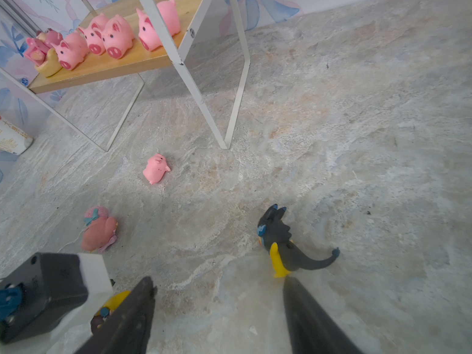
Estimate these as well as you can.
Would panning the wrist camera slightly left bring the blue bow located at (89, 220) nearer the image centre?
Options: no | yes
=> yes
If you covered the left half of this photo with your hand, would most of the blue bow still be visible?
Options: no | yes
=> no
